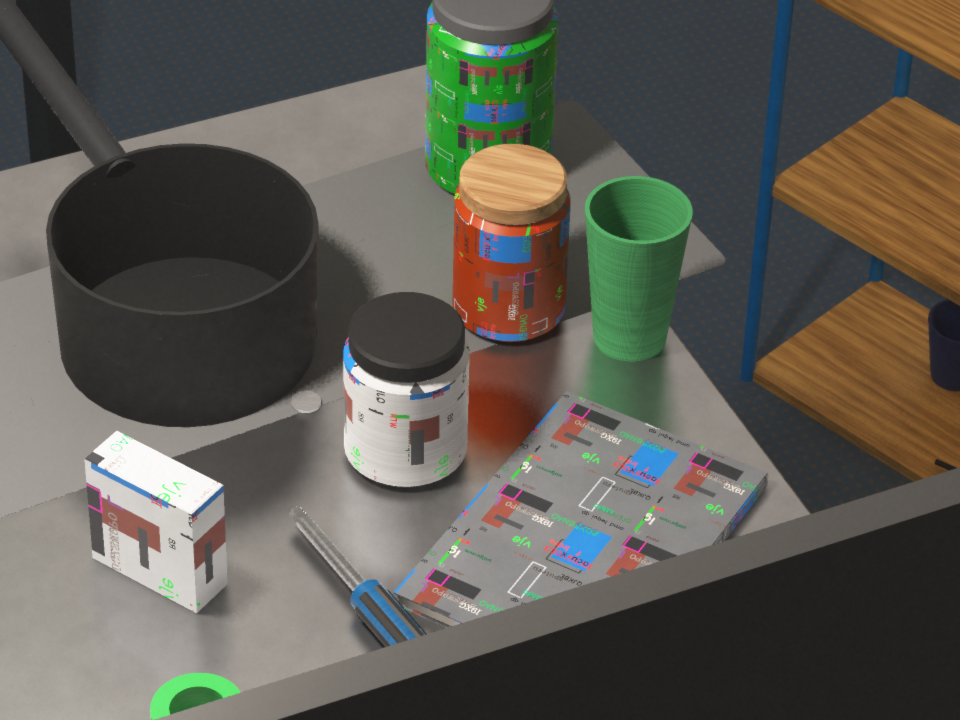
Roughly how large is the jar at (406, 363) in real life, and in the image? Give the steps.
Physical size ≈ 11.9 cm
Opposite edges: (406, 292), (406, 486)
Size in the image = 486 - 292 = 194 px
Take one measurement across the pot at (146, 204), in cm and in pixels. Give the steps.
Physical size ≈ 15.9 cm
Opposite edges: (47, 223), (293, 177)
Size in the image = sqrt((293 - 47)^2 + (223 - 177)^2) = 250 px
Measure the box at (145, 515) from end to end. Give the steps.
Physical size ≈ 9.1 cm
Opposite edges: (87, 485), (225, 557)
Size in the image = sqrt((225 - 87)^2 + (557 - 485)^2) = 156 px
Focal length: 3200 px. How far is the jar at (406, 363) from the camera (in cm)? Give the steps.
Distance from the camera = focal length * physical size / size in the image = 3200 * 11.9 / 194 = 196.3 cm
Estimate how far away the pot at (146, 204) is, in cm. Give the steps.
Distance from the camera = focal length * physical size / size in the image = 3200 * 15.9 / 250 = 203.5 cm
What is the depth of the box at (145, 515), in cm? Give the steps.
Distance from the camera = focal length * physical size / size in the image = 3200 * 9.1 / 156 = 186.7 cm
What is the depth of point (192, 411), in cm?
199.7
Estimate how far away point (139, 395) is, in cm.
199.1
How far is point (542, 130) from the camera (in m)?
2.155
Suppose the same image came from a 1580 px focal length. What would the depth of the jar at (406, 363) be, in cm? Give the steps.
Distance from the camera = focal length * physical size / size in the image = 1580 * 11.9 / 194 = 96.9 cm
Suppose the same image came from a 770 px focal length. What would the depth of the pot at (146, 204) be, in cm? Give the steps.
Distance from the camera = focal length * physical size / size in the image = 770 * 15.9 / 250 = 49.0 cm
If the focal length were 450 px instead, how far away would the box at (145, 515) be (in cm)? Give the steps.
Distance from the camera = focal length * physical size / size in the image = 450 * 9.1 / 156 = 26.2 cm
